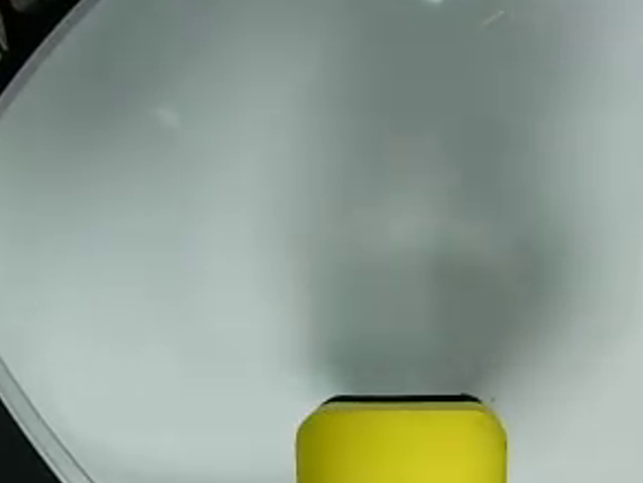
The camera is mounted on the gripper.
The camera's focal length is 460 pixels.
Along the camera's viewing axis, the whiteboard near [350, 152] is 184 mm out.
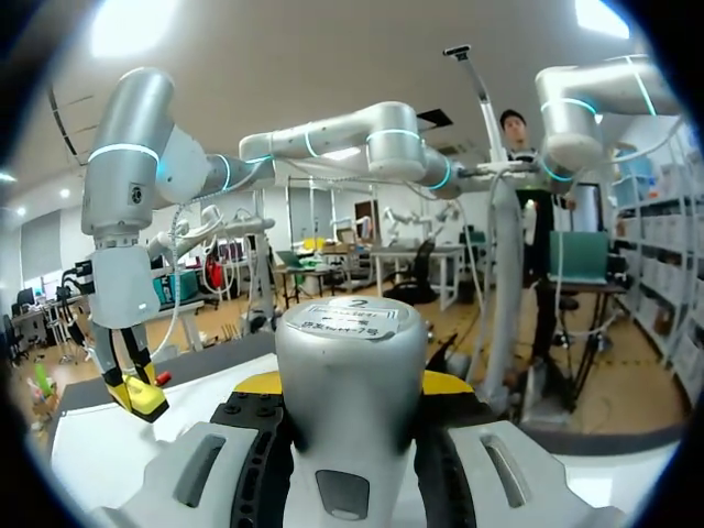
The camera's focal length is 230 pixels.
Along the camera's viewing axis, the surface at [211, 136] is 2358 mm out.
